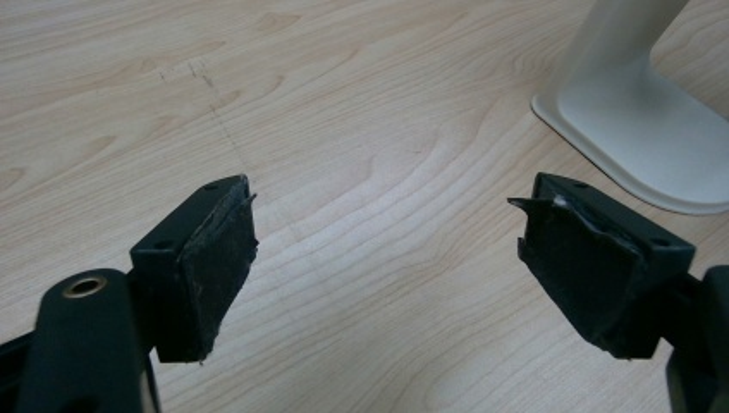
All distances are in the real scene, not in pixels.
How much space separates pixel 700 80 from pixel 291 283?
35.0 cm

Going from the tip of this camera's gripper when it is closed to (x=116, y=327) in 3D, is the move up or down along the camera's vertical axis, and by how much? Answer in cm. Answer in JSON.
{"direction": "down", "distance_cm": 2.4}

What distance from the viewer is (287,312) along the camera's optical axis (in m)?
0.18

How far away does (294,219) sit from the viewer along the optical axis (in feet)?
0.68

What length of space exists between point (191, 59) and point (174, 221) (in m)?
0.24

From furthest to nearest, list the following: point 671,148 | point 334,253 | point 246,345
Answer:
1. point 671,148
2. point 334,253
3. point 246,345

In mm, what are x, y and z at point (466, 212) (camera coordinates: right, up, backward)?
(59, -3, -217)

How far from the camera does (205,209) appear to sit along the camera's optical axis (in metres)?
0.09

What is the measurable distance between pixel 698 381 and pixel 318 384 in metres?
0.14

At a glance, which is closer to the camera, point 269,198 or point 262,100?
point 269,198

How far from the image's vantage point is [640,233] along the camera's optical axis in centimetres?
7.3

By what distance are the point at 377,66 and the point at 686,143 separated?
21.4 centimetres

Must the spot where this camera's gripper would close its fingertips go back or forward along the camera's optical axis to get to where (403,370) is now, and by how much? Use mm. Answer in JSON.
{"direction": "forward", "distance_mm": 63}

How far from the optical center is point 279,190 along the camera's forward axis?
218mm

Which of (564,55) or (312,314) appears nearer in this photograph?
(312,314)

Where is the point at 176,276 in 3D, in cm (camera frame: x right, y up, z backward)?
(-3.6, -1.3, -7.0)

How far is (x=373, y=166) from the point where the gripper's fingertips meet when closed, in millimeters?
125

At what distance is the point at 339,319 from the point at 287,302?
27 mm

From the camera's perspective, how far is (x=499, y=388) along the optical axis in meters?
0.17

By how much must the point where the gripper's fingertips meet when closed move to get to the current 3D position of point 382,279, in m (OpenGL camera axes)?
(0.004, -0.042, -0.085)

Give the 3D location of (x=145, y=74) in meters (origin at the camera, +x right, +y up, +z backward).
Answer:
(-0.155, 0.093, -0.261)

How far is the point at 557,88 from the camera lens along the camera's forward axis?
0.812 ft

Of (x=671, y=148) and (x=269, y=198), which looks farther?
(x=671, y=148)

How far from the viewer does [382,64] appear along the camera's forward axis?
28.2 centimetres

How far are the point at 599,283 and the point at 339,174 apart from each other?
164mm

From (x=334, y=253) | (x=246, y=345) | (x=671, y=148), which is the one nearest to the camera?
(x=246, y=345)

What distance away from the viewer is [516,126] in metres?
0.26
